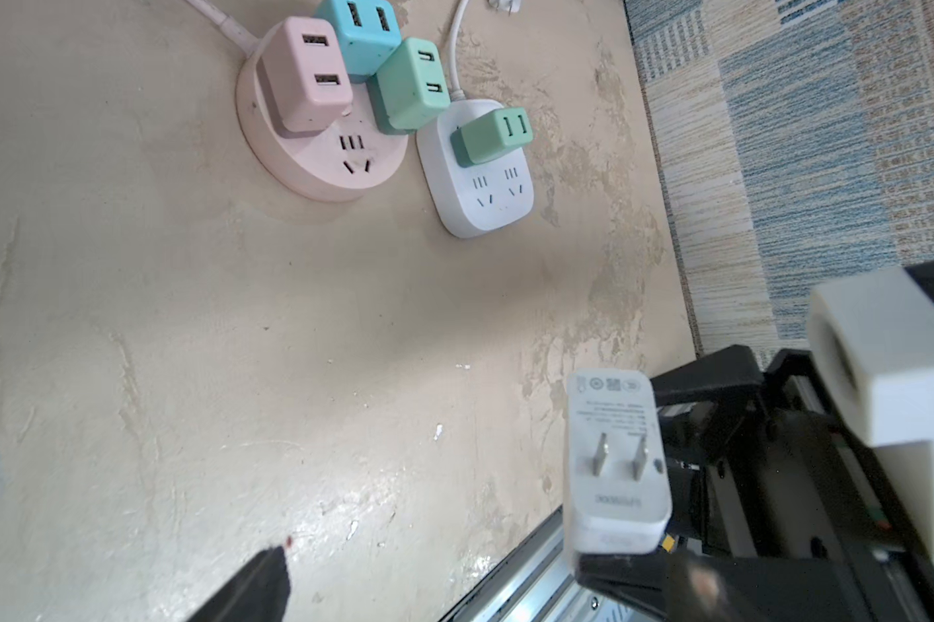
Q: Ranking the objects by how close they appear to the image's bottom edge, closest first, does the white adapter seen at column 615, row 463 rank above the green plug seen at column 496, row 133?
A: yes
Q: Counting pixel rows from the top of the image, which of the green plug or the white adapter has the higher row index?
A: the white adapter
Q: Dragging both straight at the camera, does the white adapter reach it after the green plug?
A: no
